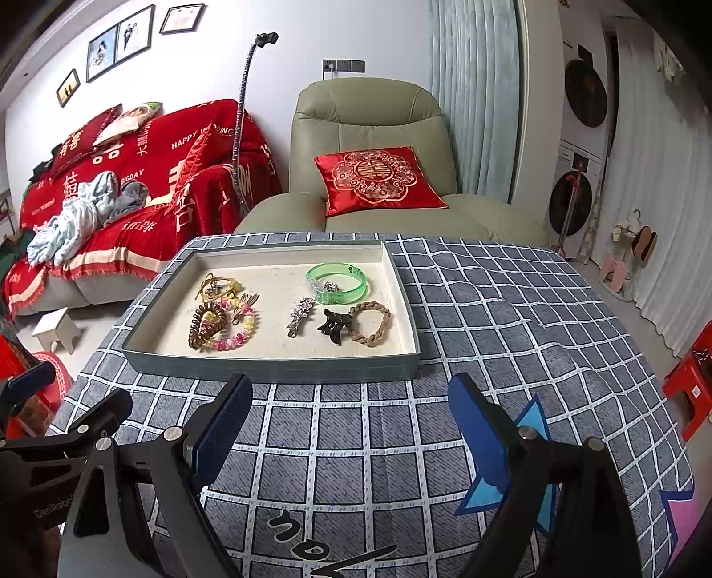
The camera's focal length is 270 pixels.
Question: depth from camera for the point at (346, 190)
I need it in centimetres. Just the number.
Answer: 86.9

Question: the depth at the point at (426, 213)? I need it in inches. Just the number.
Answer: 31.6

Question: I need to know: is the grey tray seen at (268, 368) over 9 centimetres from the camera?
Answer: Yes

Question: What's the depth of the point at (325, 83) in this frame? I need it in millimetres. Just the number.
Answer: 999

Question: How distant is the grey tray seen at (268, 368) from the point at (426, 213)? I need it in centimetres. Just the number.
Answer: 74.7

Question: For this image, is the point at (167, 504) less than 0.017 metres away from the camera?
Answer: No

